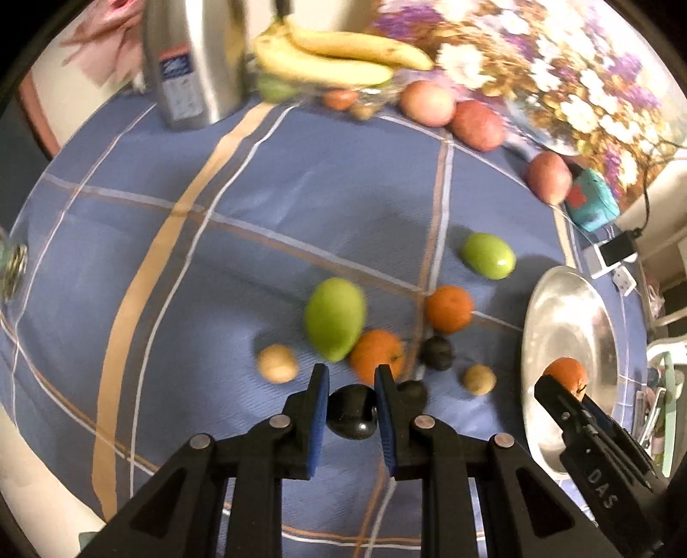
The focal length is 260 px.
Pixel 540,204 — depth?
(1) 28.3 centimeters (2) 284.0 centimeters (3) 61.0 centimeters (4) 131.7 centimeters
1
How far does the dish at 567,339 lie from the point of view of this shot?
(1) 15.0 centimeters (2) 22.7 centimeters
2
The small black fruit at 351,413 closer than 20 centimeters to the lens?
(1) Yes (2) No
1
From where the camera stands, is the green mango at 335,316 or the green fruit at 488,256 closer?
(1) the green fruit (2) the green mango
2
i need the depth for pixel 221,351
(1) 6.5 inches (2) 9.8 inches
1
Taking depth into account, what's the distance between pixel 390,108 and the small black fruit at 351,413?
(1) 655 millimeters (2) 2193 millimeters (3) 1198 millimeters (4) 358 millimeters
4
